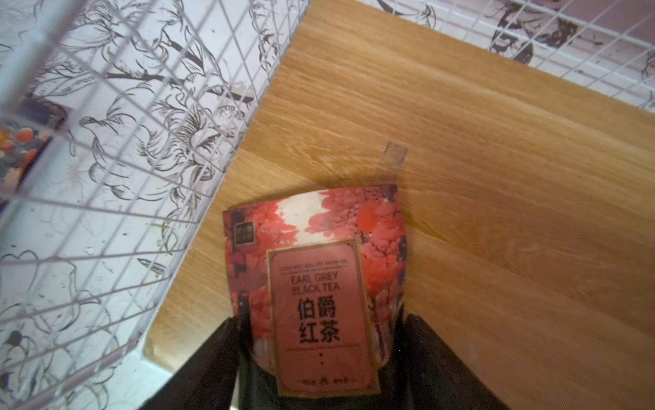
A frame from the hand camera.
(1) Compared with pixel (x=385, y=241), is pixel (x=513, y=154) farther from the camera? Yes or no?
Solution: Yes.
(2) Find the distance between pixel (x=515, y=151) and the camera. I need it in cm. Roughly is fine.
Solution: 11 cm.
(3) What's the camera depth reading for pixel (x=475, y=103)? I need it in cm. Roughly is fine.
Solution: 12 cm.
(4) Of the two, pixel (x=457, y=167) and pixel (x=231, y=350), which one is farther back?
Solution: Pixel (x=457, y=167).
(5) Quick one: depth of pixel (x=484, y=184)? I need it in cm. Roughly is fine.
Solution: 11 cm.
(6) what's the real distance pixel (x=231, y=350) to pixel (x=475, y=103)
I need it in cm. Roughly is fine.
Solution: 15 cm.
